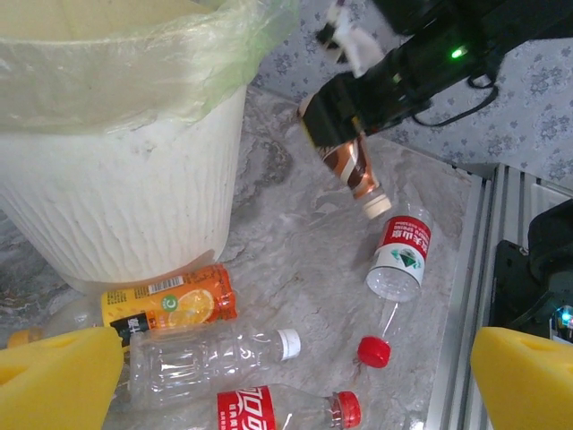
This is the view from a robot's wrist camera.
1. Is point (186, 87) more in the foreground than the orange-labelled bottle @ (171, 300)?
Yes.
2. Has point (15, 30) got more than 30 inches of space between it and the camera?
No.
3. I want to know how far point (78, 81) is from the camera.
0.177 metres.
